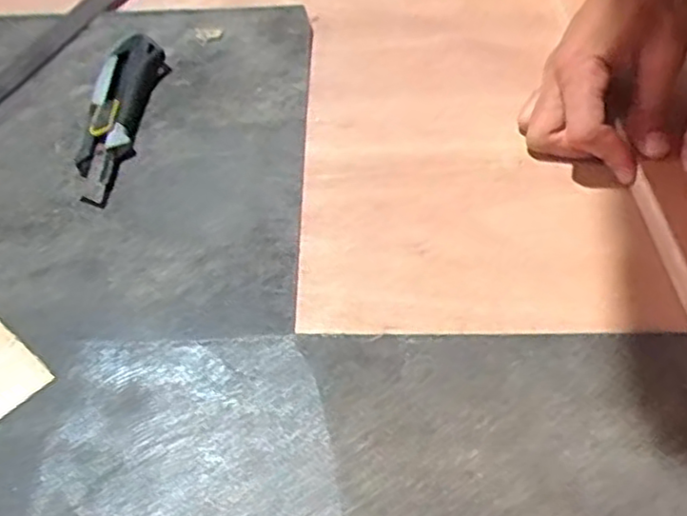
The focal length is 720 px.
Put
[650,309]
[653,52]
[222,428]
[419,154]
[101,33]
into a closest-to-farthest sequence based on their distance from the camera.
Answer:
[222,428] < [650,309] < [653,52] < [419,154] < [101,33]

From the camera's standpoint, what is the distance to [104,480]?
0.326 metres

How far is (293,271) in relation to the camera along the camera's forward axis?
0.412 metres

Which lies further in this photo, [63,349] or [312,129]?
[312,129]

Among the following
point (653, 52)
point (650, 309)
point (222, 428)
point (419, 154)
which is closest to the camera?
point (222, 428)

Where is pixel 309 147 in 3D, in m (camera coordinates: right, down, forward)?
(-0.023, -0.075, 0.486)

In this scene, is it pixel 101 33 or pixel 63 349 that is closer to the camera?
pixel 63 349

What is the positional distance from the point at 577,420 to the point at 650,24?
24.4cm

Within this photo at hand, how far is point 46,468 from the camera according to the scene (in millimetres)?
330

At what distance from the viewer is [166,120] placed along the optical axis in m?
0.511

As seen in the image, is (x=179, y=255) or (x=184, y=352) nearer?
(x=184, y=352)

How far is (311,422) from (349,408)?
0.76 inches

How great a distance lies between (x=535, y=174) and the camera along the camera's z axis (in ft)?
1.523

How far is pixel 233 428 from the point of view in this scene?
338 mm

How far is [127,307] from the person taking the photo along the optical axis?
39.6 cm

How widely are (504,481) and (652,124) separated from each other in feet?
0.821

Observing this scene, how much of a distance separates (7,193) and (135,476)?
0.246 m

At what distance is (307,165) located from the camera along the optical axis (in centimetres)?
47.3

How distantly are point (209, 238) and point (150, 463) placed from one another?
0.145 meters

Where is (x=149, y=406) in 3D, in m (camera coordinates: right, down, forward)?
(-0.094, 0.072, 0.347)

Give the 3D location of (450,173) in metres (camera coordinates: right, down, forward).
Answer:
(0.069, -0.055, 0.466)

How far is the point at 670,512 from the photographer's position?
311mm

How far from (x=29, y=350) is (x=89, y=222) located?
97 mm
